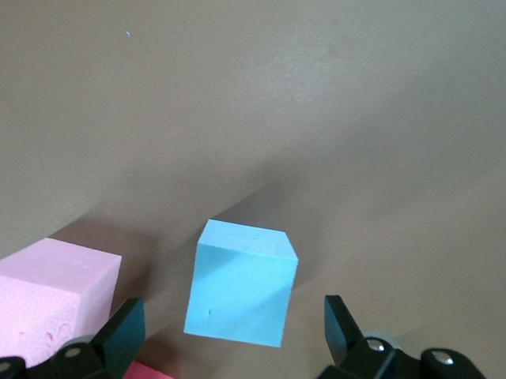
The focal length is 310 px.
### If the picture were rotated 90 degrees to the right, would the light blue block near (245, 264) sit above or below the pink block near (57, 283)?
Below.

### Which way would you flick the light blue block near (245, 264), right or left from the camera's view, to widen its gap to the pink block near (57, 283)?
Right.

